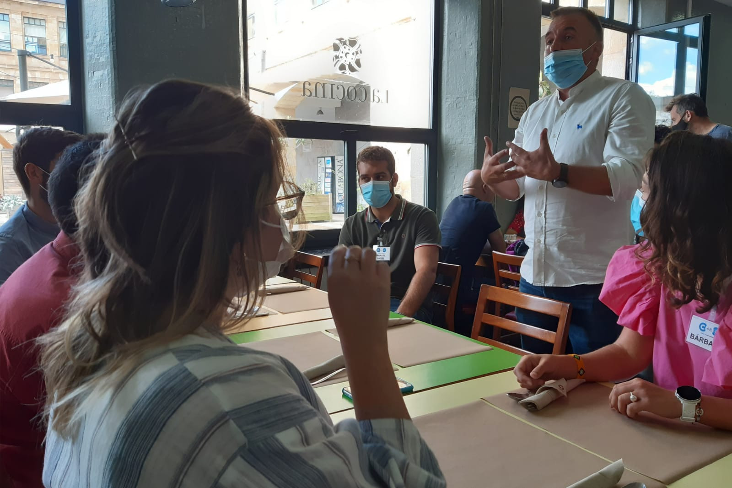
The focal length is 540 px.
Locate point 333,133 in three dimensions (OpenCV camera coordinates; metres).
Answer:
(-0.24, -0.84, 4.11)

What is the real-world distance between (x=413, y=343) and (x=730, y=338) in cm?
83

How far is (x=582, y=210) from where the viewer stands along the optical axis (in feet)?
6.60

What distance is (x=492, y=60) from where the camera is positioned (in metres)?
4.37

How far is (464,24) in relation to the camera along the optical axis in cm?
441

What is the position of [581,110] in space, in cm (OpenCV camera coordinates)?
(82, -51, 207)

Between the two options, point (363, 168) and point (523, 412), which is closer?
point (523, 412)

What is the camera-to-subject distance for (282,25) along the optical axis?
380 centimetres

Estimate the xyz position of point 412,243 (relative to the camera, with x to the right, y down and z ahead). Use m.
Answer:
(0.25, 0.00, 2.89)

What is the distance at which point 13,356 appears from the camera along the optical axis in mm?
1076

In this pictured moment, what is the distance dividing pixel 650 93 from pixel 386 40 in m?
3.26

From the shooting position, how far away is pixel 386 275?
2.48 ft

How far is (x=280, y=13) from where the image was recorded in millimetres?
3783

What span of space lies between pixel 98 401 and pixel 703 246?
122cm

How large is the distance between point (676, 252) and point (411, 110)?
140 inches

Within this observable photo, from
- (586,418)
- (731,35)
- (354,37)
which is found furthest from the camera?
(731,35)

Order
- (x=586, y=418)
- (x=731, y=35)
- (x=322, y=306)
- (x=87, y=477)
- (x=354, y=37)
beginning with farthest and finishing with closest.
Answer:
1. (x=731, y=35)
2. (x=354, y=37)
3. (x=322, y=306)
4. (x=586, y=418)
5. (x=87, y=477)

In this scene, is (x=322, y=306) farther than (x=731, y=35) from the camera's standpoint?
No

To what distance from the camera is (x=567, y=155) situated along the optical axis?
2074 millimetres

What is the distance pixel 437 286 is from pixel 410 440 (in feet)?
6.33

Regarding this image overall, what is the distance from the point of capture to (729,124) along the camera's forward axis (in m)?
6.46

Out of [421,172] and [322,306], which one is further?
[421,172]

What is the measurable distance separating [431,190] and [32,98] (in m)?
2.97
